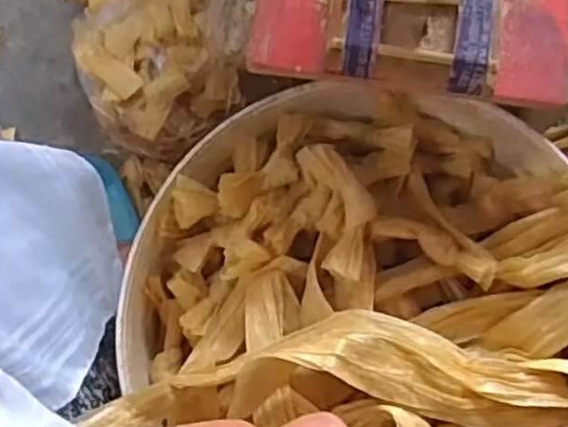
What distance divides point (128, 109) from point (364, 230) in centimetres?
41.5

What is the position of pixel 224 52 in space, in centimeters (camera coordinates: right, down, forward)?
(-3.2, -8.8, 39.2)

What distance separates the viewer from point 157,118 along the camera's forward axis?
764 millimetres

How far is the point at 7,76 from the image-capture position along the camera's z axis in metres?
0.864

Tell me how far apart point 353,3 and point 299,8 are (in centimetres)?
3.8

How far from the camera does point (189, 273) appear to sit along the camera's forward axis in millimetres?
452

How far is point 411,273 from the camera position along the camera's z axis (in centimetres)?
43.0

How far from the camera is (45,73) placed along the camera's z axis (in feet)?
2.821

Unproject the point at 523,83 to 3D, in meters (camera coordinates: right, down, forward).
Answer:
(0.125, -0.068, 0.369)

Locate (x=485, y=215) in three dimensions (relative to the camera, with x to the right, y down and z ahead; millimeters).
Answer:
(129, 1, 461)

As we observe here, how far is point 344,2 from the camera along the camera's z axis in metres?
0.359

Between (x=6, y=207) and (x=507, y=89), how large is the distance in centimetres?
28.7

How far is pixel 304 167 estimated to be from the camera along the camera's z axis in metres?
0.442

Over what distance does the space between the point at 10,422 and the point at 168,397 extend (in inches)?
3.11

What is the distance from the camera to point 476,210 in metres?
0.466

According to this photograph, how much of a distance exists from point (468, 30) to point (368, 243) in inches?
5.67

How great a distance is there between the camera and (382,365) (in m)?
0.373

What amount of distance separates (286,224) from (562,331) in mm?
168

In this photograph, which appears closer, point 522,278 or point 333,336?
point 333,336
